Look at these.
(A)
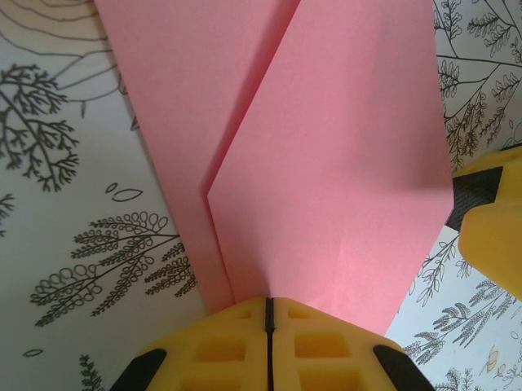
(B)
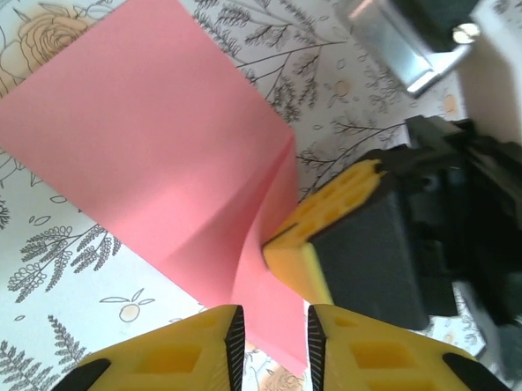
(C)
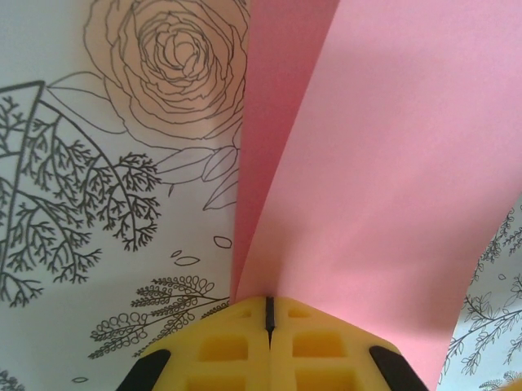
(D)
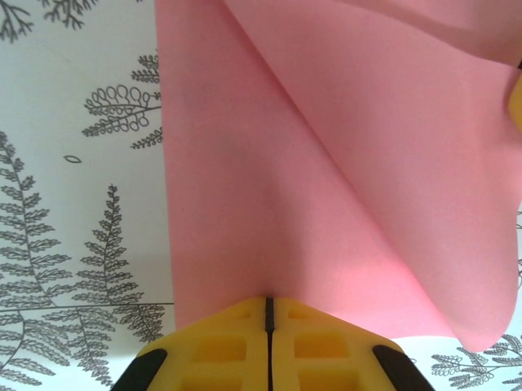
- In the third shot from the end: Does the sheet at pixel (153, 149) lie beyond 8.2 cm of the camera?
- yes
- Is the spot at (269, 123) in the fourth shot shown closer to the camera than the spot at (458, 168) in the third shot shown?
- yes
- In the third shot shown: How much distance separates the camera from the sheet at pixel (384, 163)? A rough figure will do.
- about 9 cm
